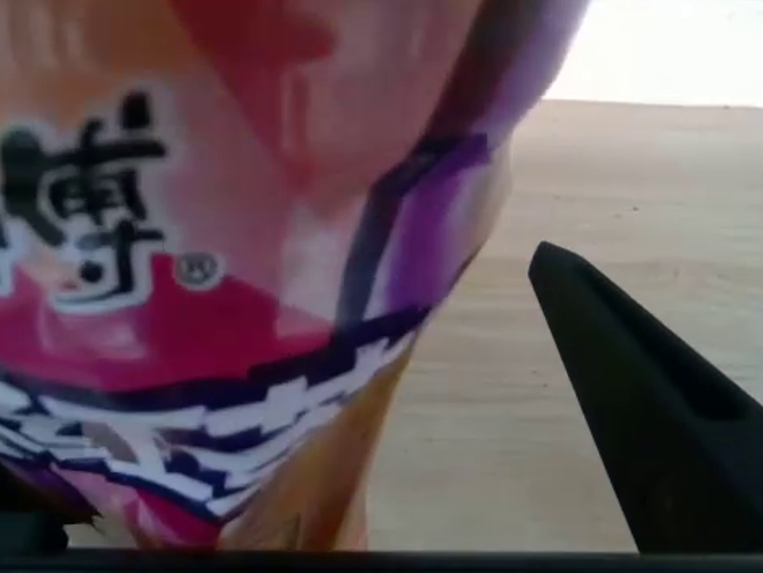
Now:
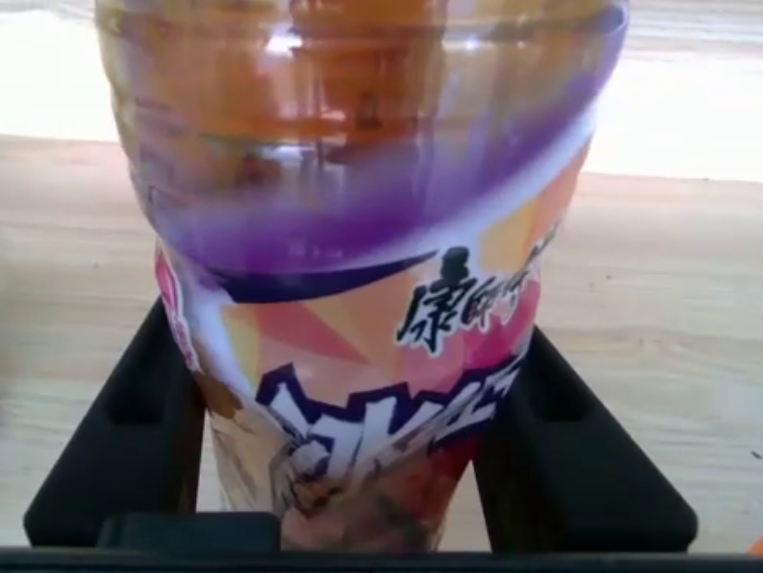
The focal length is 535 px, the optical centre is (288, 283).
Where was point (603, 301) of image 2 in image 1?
[631, 233]
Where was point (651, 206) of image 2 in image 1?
[672, 135]
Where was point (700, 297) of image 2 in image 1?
[733, 226]
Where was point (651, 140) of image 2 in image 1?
[670, 63]
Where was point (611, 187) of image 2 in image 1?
[627, 116]
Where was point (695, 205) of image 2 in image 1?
[717, 132]
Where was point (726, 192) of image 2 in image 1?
[748, 118]
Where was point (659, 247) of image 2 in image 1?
[684, 176]
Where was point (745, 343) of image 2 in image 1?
out of view
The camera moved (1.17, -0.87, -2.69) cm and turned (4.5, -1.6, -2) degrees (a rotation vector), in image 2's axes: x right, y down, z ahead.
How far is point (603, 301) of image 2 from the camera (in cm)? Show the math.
Same point in image 1: (631, 233)
Lens distortion: small
Corrected for the turn = (631, 233) rotated by (-4.5, 1.6, 2) degrees = (652, 287)
Disparity in x = 652 - 603 = 49 px
Pixels from centre = 652 - 288 = 364 px
Depth = (focal length × move right - pixels from centre × move ahead) / disparity = (535 × 1.17 - 364 × (-2.69)) / 49 = (625.95 - (-979.16)) / 49 = 1605.11 / 49 = 32.8 cm
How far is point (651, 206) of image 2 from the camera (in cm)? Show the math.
Same point in image 1: (672, 135)
Lens distortion: small
Corrected for the turn = (672, 135) rotated by (-4.5, 1.6, 2) degrees = (692, 190)
Disparity in x = 692 - 651 = 41 px
Pixels from centre = 692 - 288 = 404 px
Depth = (focal length × move right - pixels from centre × move ahead) / disparity = (535 × 1.17 - 404 × (-2.69)) / 41 = (625.95 - (-1086.76)) / 41 = 1712.71 / 41 = 41.8 cm
